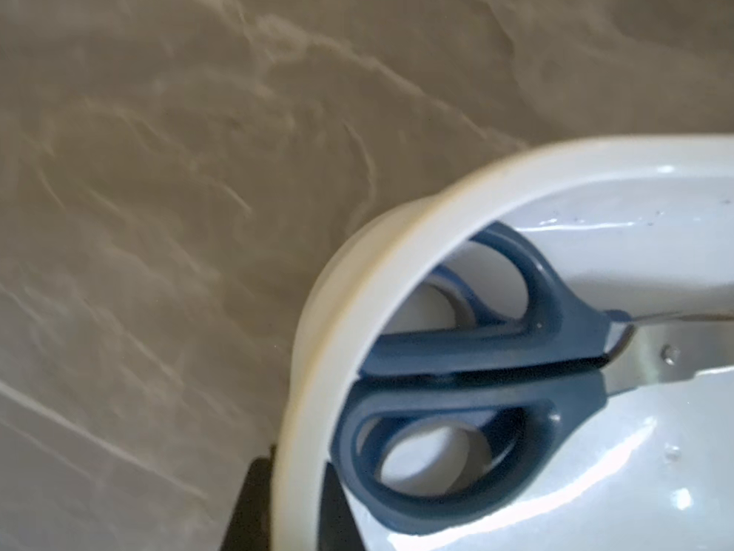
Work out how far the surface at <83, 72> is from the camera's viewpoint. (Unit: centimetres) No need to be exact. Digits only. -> 13
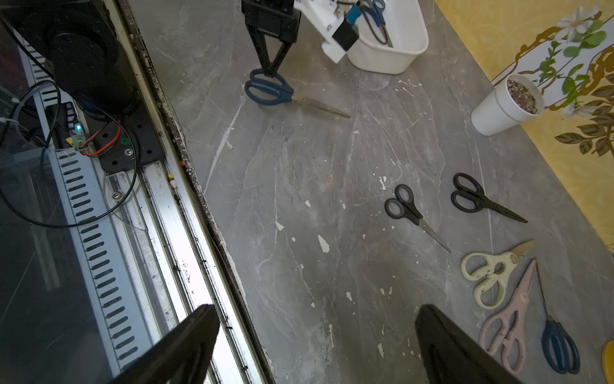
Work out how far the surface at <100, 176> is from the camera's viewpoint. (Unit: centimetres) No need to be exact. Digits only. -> 28
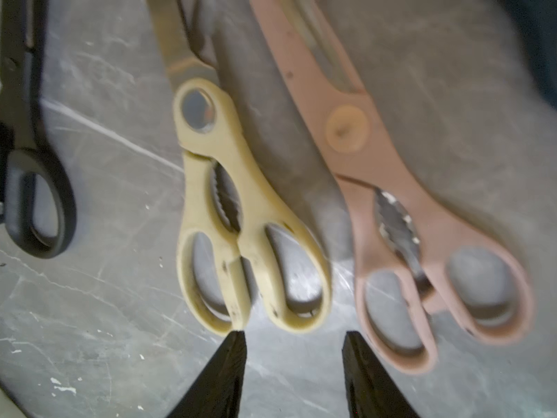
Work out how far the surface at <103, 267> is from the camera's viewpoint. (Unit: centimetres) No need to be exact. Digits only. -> 16
